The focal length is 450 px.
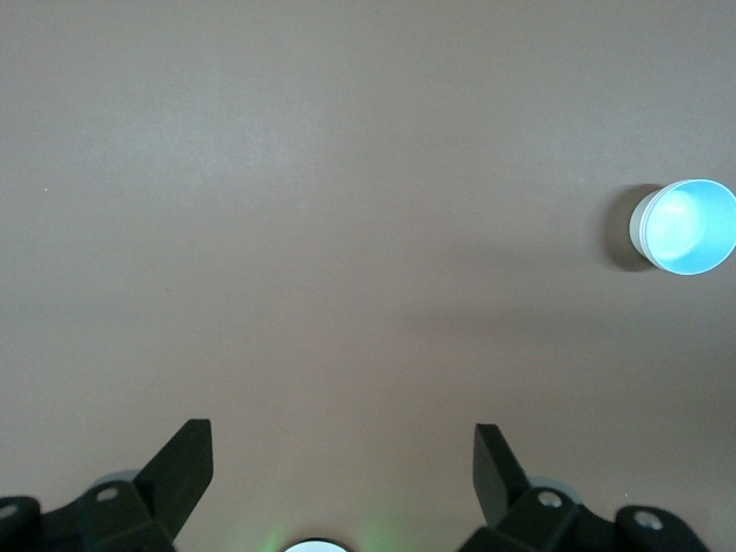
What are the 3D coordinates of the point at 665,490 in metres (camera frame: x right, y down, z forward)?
(0.451, 0.322, 0.678)

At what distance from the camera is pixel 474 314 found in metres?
0.630

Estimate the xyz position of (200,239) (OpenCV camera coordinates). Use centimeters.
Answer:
(-23.5, -5.7, 61.1)

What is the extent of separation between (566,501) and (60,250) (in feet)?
2.311

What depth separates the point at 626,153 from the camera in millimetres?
591

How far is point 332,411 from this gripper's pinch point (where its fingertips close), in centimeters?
51.0

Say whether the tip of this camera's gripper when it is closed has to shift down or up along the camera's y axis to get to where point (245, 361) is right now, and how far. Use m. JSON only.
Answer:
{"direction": "down", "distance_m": 0.054}

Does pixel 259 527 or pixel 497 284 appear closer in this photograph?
pixel 497 284

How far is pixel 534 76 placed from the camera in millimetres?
574

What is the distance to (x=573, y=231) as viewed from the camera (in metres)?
0.609

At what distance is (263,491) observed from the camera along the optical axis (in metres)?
0.679

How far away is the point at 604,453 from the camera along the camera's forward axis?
0.666 metres

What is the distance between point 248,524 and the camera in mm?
689

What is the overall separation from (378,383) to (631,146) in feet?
1.554

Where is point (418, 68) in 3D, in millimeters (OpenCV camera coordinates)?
(60, -274, 572)

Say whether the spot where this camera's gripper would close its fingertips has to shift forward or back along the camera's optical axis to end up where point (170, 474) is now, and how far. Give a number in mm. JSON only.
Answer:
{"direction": "back", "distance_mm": 44}

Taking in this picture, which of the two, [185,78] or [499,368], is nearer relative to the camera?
[185,78]

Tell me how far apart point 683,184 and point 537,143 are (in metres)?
0.188

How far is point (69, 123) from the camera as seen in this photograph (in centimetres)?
58.3

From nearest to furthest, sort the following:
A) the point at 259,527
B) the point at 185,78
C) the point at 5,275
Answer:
the point at 185,78 < the point at 5,275 < the point at 259,527

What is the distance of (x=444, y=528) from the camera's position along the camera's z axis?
0.690 m

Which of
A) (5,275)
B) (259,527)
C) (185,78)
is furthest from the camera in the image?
(259,527)

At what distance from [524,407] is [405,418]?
0.177 m

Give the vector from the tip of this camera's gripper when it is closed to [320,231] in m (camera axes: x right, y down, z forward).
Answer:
(-0.060, -0.129, 0.444)

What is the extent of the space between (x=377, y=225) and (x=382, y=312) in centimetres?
12.1

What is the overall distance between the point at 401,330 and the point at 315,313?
0.124m

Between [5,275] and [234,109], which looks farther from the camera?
[5,275]
